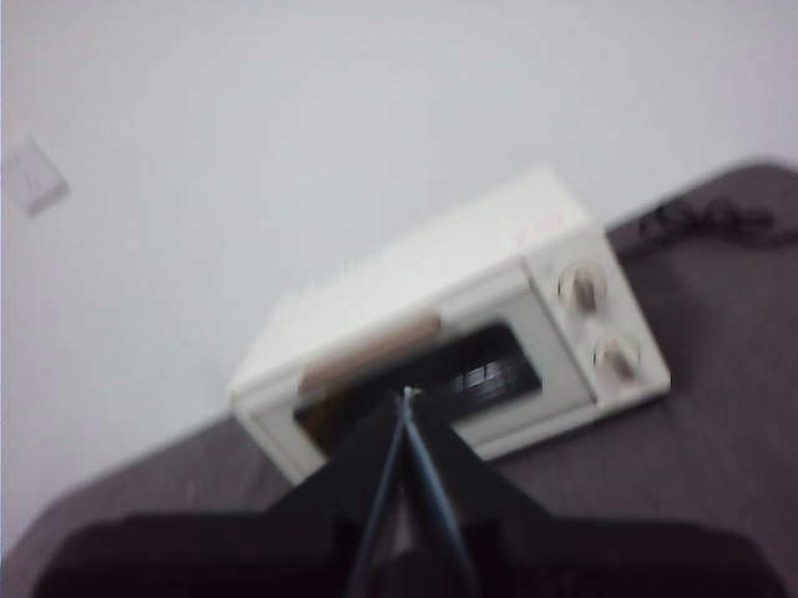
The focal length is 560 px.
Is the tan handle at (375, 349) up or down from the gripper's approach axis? Go down.
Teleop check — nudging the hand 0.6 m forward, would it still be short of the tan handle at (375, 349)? no
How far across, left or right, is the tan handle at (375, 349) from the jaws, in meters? That's 0.027 m to the left.
